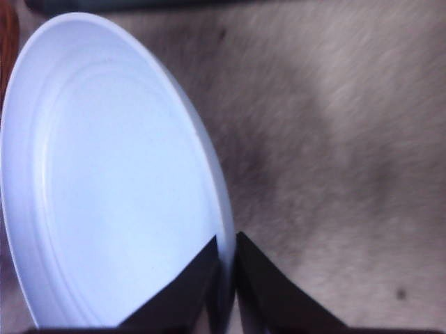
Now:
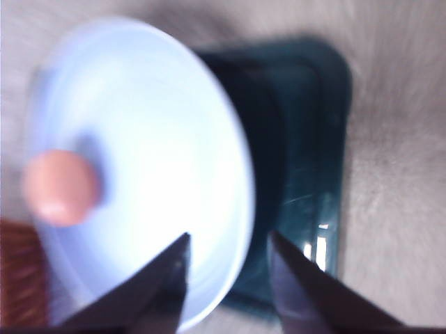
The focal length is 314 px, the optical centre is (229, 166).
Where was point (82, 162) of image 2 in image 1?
out of view
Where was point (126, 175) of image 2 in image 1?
out of view
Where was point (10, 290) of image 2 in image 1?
out of view
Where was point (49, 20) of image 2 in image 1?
out of view
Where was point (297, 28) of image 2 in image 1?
out of view
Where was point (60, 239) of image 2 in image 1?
out of view
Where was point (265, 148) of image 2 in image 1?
out of view
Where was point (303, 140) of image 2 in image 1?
out of view
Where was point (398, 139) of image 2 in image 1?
out of view
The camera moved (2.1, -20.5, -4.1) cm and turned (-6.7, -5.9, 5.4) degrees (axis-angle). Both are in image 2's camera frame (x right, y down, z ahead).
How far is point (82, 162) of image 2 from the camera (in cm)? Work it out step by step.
In image 1: out of view, so can't triangulate
Depth ≈ 23.5 cm
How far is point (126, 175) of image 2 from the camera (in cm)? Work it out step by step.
In image 1: out of view, so can't triangulate
Depth ≈ 23.2 cm
